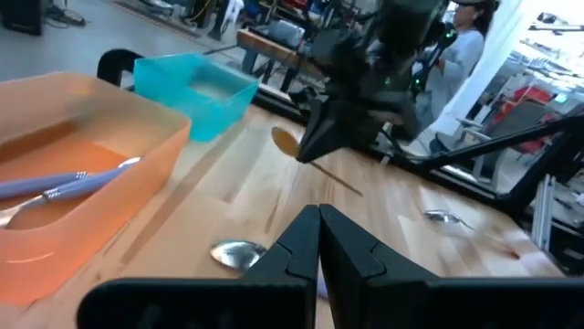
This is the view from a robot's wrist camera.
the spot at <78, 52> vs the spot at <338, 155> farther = spot at <78, 52>
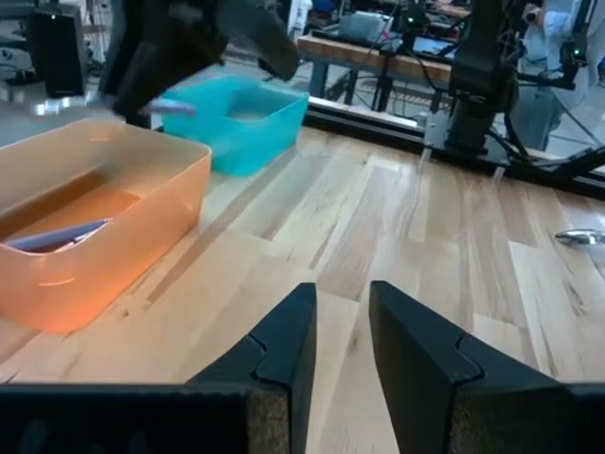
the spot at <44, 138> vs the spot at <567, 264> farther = spot at <567, 264>
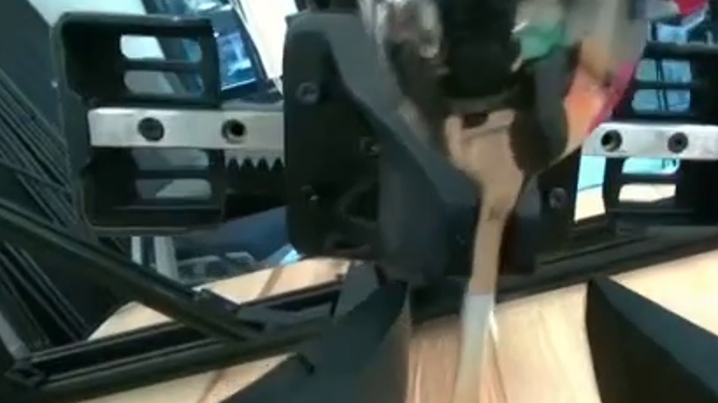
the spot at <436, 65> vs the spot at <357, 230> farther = spot at <357, 230>
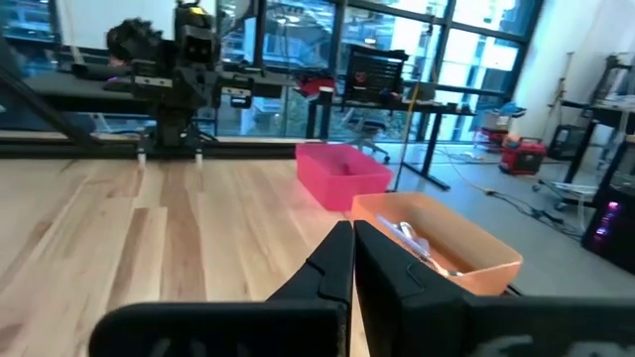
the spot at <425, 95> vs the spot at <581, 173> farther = spot at <581, 173>
